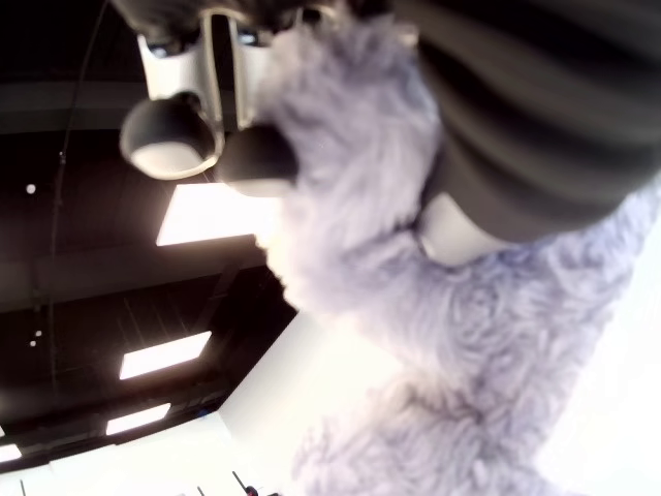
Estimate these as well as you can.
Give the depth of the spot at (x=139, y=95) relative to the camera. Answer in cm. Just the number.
261.0

